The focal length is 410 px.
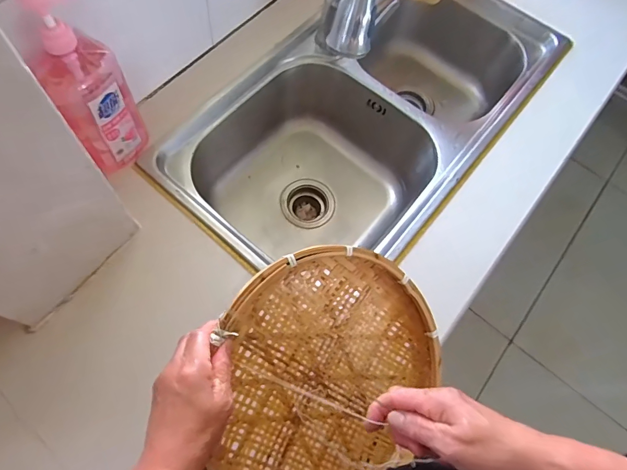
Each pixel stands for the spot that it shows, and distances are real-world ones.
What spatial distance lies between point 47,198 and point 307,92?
542mm

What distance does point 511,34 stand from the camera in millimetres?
861

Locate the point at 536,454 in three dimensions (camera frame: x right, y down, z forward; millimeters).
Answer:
(165, 165, 322)

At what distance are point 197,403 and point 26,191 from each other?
0.251 m

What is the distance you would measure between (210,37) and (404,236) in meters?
0.483

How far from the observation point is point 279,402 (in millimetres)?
451

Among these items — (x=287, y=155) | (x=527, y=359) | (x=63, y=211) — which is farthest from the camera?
(x=527, y=359)

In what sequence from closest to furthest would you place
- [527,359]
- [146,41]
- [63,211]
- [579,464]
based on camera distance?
[579,464] < [63,211] < [146,41] < [527,359]

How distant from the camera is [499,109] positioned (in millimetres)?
757

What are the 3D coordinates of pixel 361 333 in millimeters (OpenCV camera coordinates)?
(58, 122, 510)

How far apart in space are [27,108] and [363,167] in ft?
2.159

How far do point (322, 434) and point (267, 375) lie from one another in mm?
106

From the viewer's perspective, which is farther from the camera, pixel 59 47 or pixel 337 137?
pixel 337 137

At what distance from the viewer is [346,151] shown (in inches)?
34.23

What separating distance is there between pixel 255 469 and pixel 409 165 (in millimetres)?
600

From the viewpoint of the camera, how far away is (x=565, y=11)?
1066mm

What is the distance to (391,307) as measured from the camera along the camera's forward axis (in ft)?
1.701

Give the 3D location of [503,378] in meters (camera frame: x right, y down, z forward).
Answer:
(0.596, 0.456, 1.355)

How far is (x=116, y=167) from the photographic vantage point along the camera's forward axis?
1.945 ft

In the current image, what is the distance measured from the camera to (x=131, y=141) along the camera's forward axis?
0.581 metres

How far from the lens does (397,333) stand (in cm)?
53.1

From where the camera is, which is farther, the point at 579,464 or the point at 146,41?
the point at 146,41

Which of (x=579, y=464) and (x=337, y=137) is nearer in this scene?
(x=579, y=464)
